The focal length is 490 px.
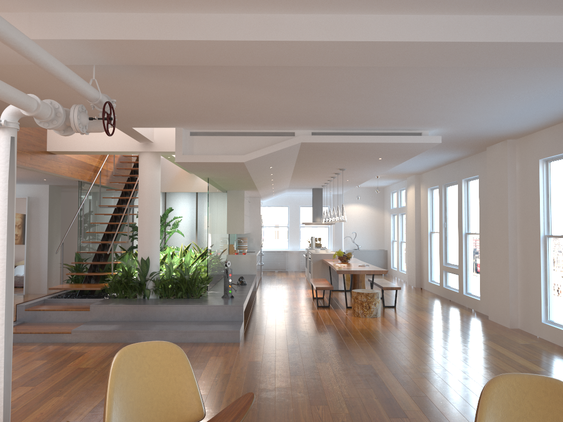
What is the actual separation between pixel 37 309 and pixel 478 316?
21.7 feet

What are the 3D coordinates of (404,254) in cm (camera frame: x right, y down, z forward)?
(340, 120, 1342)

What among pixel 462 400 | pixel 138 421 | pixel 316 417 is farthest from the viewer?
pixel 462 400

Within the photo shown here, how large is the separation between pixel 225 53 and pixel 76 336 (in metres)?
4.36

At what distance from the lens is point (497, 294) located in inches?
289

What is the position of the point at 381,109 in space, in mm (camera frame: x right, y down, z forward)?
(1081, -1093, 5253)

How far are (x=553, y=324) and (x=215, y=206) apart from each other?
5.68 m

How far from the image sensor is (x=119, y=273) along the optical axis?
26.4 ft

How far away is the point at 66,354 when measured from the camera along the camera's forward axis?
548cm

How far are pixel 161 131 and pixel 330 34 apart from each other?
474 cm

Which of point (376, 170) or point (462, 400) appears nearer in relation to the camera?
point (462, 400)

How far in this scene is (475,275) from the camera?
28.3ft

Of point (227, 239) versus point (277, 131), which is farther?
point (227, 239)

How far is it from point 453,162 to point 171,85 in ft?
22.1

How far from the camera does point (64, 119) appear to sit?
358cm

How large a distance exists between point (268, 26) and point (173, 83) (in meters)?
1.49

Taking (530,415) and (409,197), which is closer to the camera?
(530,415)

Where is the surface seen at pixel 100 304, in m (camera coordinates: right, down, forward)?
(-2.48, 1.28, 6.68)

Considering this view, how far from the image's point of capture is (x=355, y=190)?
15.7 m

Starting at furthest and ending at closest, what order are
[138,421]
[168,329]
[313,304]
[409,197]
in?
[409,197]
[313,304]
[168,329]
[138,421]

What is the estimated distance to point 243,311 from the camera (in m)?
6.67

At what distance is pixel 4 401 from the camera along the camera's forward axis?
3.35 metres

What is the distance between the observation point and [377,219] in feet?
51.3
